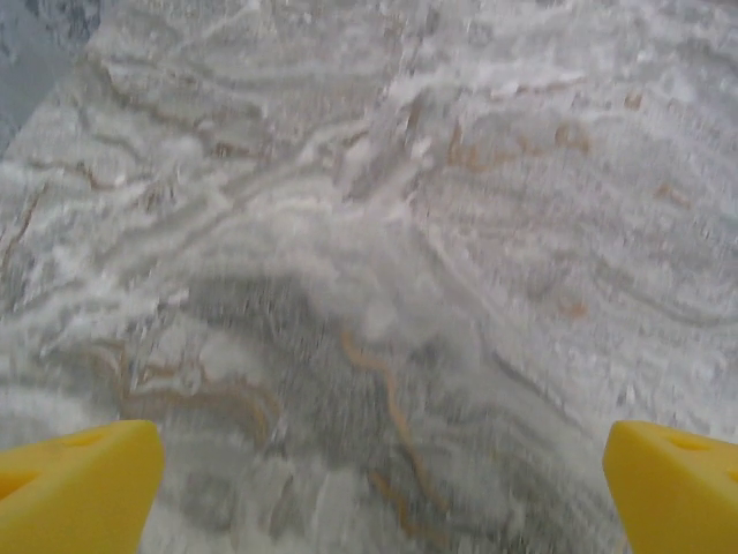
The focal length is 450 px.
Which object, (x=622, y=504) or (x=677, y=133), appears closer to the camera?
(x=622, y=504)

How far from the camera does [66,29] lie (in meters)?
0.248

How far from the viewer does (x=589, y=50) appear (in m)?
0.201

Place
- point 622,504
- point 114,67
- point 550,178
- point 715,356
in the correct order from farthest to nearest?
point 114,67 → point 550,178 → point 715,356 → point 622,504

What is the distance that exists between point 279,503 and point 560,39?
221 mm

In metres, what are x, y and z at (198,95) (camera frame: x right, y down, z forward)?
(-0.080, -0.083, 0.204)

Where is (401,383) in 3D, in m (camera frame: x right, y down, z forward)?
(0.009, 0.034, 0.146)

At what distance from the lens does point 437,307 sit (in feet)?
0.512

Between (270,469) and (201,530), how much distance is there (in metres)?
0.026

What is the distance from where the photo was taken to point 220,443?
14.2 centimetres

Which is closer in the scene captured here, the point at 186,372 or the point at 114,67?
the point at 186,372

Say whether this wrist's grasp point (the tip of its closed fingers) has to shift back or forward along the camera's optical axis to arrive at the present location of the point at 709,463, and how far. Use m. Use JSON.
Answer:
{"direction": "back", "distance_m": 0.023}

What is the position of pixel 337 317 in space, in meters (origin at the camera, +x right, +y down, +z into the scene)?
(-0.013, 0.014, 0.157)

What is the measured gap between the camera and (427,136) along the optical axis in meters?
0.187

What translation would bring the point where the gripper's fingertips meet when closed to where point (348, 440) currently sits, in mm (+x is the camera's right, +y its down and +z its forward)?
(-9, 15, 47)

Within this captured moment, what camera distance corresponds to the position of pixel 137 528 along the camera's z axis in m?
0.087

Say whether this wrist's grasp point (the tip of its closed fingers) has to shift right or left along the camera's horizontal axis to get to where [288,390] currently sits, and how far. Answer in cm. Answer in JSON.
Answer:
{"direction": "left", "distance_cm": 2.9}

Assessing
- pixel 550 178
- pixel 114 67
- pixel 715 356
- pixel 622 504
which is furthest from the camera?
pixel 114 67

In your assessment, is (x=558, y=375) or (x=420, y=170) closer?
(x=558, y=375)

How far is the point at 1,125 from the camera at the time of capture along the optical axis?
0.206 m

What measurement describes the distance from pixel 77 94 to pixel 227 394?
0.545 feet

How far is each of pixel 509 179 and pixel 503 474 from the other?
10.6 centimetres

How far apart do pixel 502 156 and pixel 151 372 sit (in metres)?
0.153

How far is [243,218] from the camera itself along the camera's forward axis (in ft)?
0.576

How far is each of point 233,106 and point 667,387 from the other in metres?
0.199

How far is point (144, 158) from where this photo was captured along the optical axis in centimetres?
19.1

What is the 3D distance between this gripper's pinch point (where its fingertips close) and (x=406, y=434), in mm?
49
